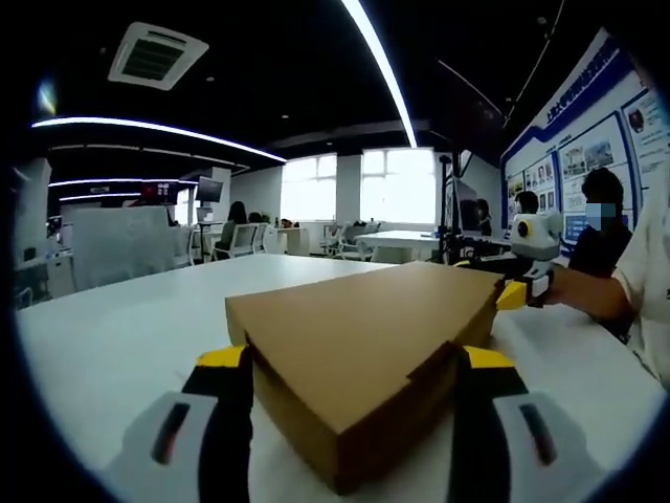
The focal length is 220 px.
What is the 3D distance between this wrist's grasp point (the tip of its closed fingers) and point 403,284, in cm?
10.5

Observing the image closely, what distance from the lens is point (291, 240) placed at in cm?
470.9

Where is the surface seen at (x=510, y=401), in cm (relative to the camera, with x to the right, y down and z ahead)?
(5.7, 5.3, 4.9)

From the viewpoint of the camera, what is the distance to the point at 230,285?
49.2 centimetres

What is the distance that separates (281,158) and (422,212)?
3.80 m

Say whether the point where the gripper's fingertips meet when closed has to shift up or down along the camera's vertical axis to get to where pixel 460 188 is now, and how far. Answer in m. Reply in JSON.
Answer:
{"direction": "up", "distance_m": 0.341}

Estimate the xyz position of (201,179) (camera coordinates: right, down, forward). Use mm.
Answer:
(-2189, -1090, 2555)

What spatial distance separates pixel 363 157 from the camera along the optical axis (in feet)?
16.12

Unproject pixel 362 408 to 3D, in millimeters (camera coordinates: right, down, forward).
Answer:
(4, 55, 65)

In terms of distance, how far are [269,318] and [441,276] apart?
194mm

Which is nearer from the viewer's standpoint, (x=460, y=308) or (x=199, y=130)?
(x=460, y=308)

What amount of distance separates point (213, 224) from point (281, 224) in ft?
5.92

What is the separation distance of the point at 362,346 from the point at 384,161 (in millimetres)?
5204

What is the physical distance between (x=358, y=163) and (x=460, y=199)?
4537mm

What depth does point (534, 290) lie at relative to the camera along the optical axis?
0.19 meters

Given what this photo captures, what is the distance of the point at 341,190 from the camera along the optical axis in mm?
5132

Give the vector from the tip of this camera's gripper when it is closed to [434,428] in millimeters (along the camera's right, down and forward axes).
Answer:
(71, 90, 3)

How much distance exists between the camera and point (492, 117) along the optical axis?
85.2 centimetres

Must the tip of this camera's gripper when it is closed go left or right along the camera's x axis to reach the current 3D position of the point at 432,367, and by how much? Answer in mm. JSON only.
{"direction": "right", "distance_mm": 45}

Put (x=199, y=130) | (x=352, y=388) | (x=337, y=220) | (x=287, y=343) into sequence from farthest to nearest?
(x=337, y=220)
(x=199, y=130)
(x=287, y=343)
(x=352, y=388)

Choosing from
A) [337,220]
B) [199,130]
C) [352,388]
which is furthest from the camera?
[337,220]

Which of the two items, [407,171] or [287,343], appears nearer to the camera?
[287,343]

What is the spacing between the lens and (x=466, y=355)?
94mm

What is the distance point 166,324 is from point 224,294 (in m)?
0.17

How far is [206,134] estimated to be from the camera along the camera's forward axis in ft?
9.69

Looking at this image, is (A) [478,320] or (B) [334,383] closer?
(B) [334,383]

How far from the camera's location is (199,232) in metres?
3.09
